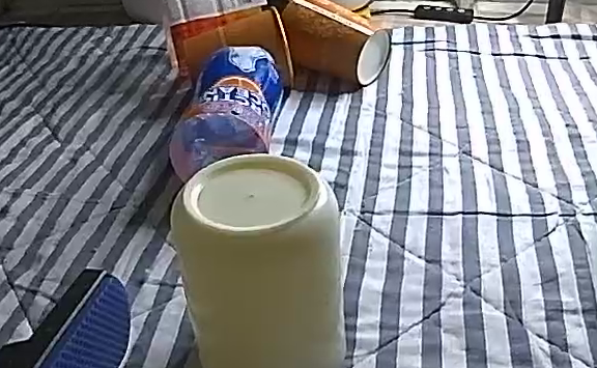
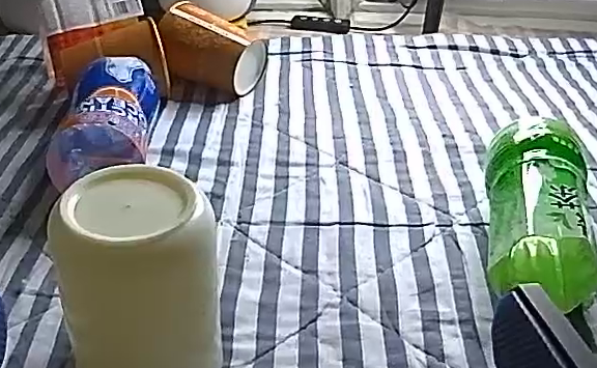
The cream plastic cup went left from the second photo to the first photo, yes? no
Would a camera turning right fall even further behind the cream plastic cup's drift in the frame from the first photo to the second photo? yes
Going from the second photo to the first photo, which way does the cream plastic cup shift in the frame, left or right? right
